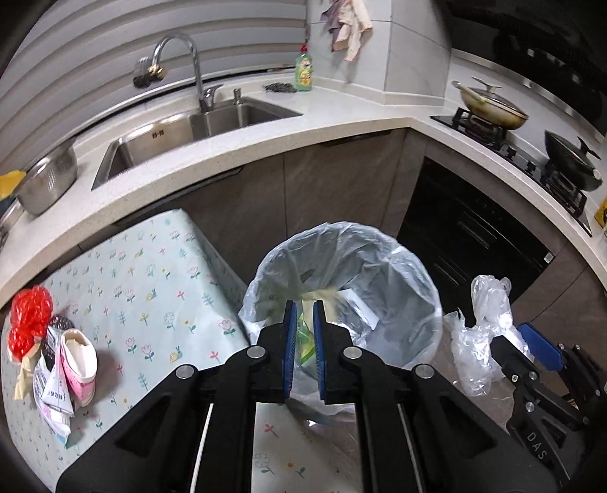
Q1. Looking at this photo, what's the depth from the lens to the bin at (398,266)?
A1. About 0.311m.

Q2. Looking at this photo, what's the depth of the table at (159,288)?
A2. About 0.271m.

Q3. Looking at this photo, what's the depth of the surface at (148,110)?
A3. About 0.625m.

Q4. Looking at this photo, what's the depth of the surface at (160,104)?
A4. About 0.646m.

